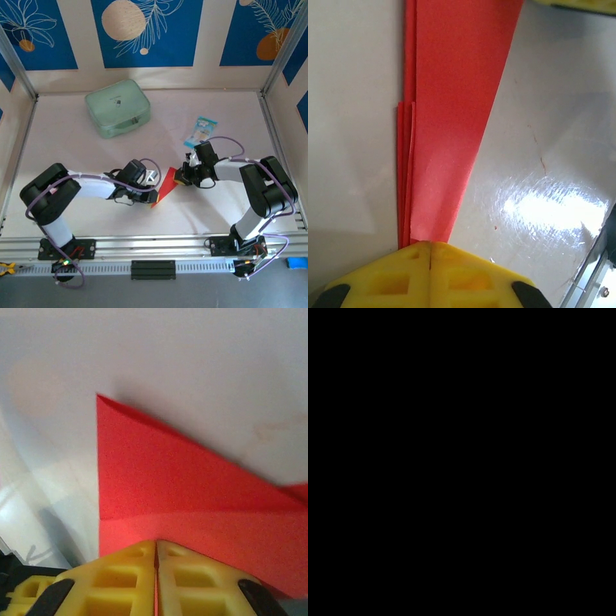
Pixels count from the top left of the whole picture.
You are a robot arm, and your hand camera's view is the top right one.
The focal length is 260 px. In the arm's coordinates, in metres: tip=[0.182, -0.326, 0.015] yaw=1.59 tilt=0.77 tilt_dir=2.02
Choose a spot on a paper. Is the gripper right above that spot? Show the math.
Paper: pixel (435, 205)
Going straight down, the gripper lands at: (426, 253)
Gap right in the picture: about 0.002 m
Gap up in the picture: about 0.018 m
Picture right, in the arm's axes = (cos(yaw), sin(yaw)) = (cos(1.59), sin(1.59)) = (-0.019, 1.000)
Picture up, in the arm's axes = (-sin(yaw), cos(yaw)) = (-1.000, -0.019)
Move = gap right * picture right + gap up * picture up = 0.002 * (-0.019, 1.000) + 0.018 * (-1.000, -0.019) = (-0.018, 0.002) m
Target = tip + move = (0.182, -0.326) + (-0.018, 0.002) = (0.164, -0.324) m
Distance to move = sqrt((-0.018)^2 + 0.002^2) = 0.018 m
Lined up (within 0.02 m)? 0.018 < 0.02, so yes
